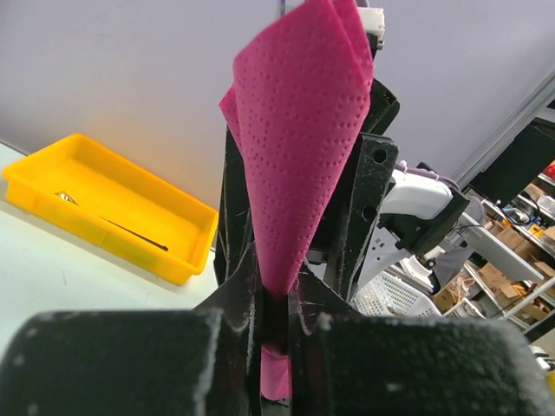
Operator: The spot at pixel (222, 54) and the spot at pixel (493, 388): which is further from the camera?
Robot: That would be the spot at pixel (222, 54).
Operator: From where this photo was taken, how far away is the spot at pixel (68, 384)? I need it in inches.
Robot: I'd estimate 1.2 inches.
Operator: Could you tell me how far apart the spot at pixel (168, 241) and the spot at pixel (62, 67) really are? I need it in inches.
Robot: About 16.9 inches.
Operator: distance from camera to the spot at pixel (218, 35)? I need it in inches.
Robot: Around 27.5 inches.
Operator: Depth-wise, the spot at pixel (168, 241) or the spot at pixel (431, 314): which comes first?
Robot: That would be the spot at pixel (168, 241).
Operator: Between the spot at pixel (222, 54) and the spot at pixel (218, 35), how far is it? I need it in inches.
Robot: approx 1.4 inches
Operator: How far is the spot at pixel (68, 384) to the spot at pixel (431, 314)? I need it in inches.
Robot: Best guess: 49.1 inches.
